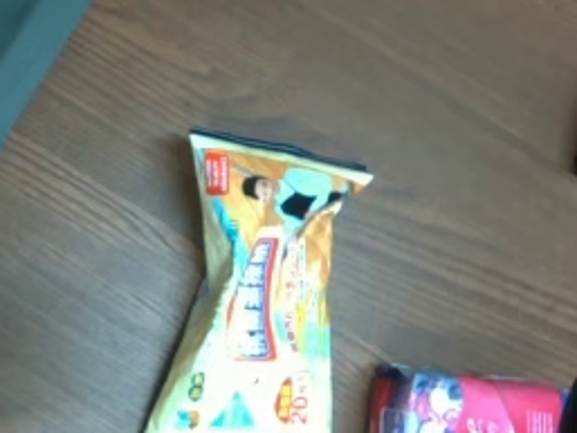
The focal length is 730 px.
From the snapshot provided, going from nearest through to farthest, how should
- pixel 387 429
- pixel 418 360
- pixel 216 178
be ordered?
pixel 216 178 → pixel 387 429 → pixel 418 360

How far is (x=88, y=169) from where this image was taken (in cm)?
50.5

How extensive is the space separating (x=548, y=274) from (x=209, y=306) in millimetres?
286

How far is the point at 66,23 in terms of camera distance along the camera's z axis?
0.226 m

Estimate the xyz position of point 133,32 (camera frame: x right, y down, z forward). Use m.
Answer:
(-0.117, -0.139, 0.531)

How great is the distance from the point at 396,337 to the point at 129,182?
0.228 metres

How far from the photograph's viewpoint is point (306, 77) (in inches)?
22.60

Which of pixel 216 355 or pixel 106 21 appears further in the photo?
pixel 106 21

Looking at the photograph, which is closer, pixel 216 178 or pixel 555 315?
pixel 216 178

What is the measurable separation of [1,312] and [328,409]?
0.764ft

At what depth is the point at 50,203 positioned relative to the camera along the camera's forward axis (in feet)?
1.615

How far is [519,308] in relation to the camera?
60.7cm

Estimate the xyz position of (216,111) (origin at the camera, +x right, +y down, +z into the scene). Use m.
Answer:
(-0.055, -0.080, 0.545)

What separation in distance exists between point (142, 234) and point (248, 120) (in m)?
0.119

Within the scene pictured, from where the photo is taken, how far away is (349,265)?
1.849 ft

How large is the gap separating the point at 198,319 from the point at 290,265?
0.073m

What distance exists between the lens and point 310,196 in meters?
0.503

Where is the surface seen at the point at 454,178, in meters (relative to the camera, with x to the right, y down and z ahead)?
(0.128, -0.031, 0.605)

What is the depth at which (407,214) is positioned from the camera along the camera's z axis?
1.923 ft

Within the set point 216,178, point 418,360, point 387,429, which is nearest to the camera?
point 216,178

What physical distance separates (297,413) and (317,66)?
0.856 feet

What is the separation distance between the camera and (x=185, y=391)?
47.2 cm
